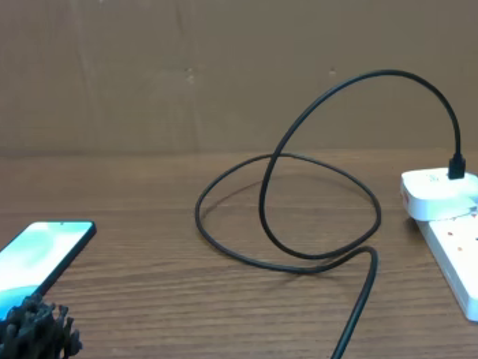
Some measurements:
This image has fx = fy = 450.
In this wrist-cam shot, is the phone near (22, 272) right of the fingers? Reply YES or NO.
NO

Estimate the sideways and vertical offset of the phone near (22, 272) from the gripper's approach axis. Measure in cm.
Left 24.3 cm, then down 18.1 cm

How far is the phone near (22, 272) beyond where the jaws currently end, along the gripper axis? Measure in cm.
About 24.9 cm

